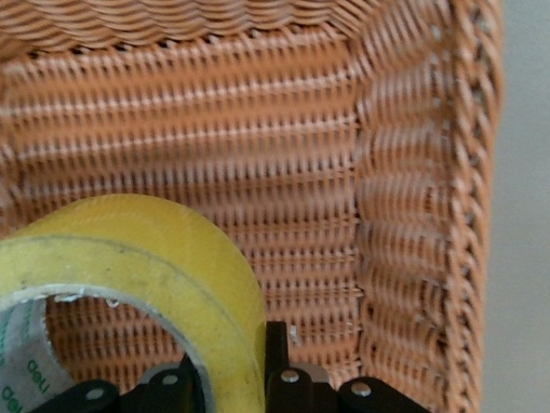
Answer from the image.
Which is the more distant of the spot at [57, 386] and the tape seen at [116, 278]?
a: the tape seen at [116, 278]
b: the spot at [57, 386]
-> b: the spot at [57, 386]
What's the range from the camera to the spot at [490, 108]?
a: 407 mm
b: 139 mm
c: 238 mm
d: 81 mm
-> b: 139 mm
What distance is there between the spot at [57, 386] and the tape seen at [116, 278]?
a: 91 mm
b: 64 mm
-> a: 91 mm
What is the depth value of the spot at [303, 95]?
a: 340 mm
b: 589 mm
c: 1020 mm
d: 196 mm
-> d: 196 mm
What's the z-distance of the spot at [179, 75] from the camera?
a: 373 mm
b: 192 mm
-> b: 192 mm
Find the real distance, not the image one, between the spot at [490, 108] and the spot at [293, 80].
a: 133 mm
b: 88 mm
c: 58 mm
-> b: 88 mm
